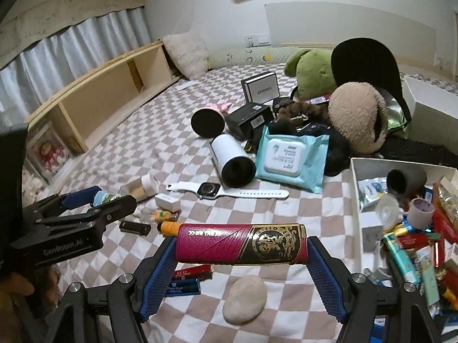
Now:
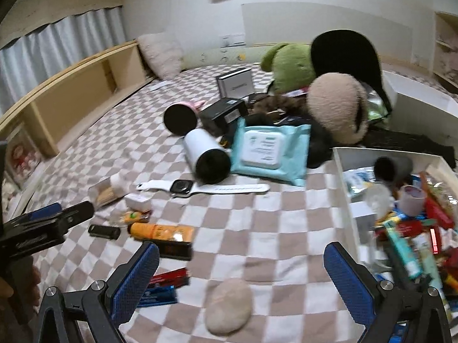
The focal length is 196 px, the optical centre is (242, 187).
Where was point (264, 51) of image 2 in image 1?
[288, 52]
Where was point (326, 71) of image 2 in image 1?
[346, 81]
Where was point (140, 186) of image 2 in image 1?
[169, 187]
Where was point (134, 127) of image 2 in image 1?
[163, 128]
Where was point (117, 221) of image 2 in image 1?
[148, 218]
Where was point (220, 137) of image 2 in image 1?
[245, 142]
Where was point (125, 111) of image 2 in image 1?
[153, 111]
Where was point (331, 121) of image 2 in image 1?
[350, 130]
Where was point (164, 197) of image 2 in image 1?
[192, 198]
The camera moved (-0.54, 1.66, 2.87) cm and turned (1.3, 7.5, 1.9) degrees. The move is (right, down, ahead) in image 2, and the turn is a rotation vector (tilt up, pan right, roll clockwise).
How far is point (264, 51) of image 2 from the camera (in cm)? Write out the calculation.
Same point in image 1: (288, 52)
Lens distortion: too large to triangulate
Depth ≈ 95.2 cm
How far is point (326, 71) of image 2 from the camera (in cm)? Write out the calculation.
Same point in image 1: (346, 81)
Lens distortion: too large to triangulate
Depth ≈ 33.8 cm
